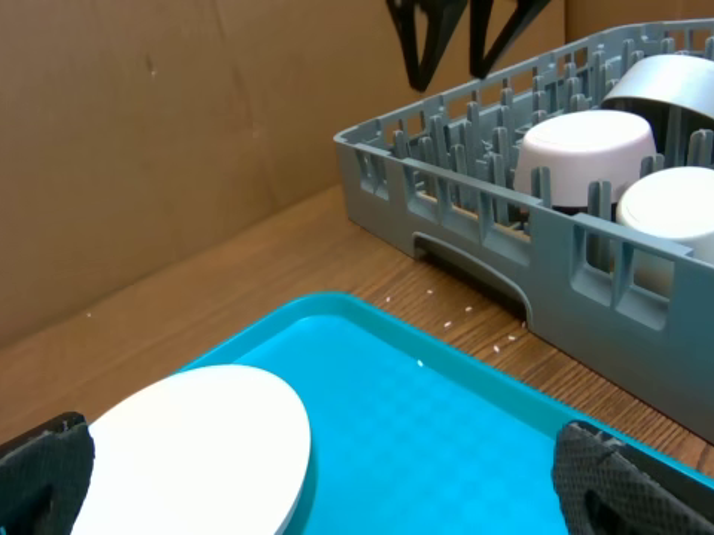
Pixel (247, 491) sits 28.0 cm from the camera.
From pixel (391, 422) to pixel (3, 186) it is 46.5 cm.
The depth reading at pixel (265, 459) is 29.7 cm.
